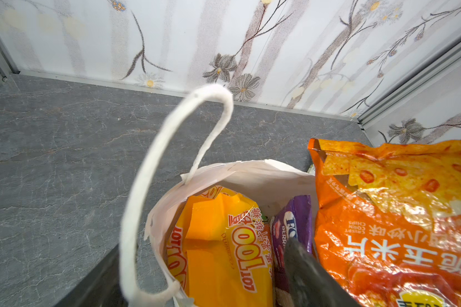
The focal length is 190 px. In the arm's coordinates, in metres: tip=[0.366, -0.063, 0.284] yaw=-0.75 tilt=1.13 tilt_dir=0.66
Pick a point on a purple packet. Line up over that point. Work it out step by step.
Purple packet: pixel (295, 219)
Where the gripper would land: (173, 265)
Gap right in the image ≈ 0.097 m
Gap up in the image ≈ 0.030 m
Image right, in the arm's axes = (cos(yaw), sin(yaw)) = (cos(-0.75), sin(-0.75)) = (0.732, -0.682)
Image up, in the arm's axes = (-sin(yaw), cos(yaw)) = (0.682, 0.732)
Move = gap right * image right + gap up * image up = 0.097 * (0.732, -0.682) + 0.030 * (0.682, 0.732) = (0.091, -0.044) m
Goal = tip + move = (0.366, -0.063) + (0.091, -0.044) = (0.457, -0.107) m
Distance to move = sqrt(0.091^2 + (-0.044)^2) = 0.101 m
Lined up before moving (within 0.02 m)? 0.101 >= 0.02, so no
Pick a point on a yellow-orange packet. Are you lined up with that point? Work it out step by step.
Yellow-orange packet: pixel (220, 248)
Where the gripper would land: (173, 265)
Gap right in the image ≈ 0.047 m
Gap up in the image ≈ 0.015 m
Image right, in the arm's axes = (cos(yaw), sin(yaw)) = (cos(-0.75), sin(-0.75)) = (0.732, -0.682)
Image up, in the arm's axes = (-sin(yaw), cos(yaw)) = (0.682, 0.732)
Move = gap right * image right + gap up * image up = 0.047 * (0.732, -0.682) + 0.015 * (0.682, 0.732) = (0.045, -0.021) m
Goal = tip + move = (0.366, -0.063) + (0.045, -0.021) = (0.411, -0.084) m
Distance to move = sqrt(0.045^2 + (-0.021)^2) = 0.050 m
Lined up (within 0.02 m)? 0.050 >= 0.02, so no
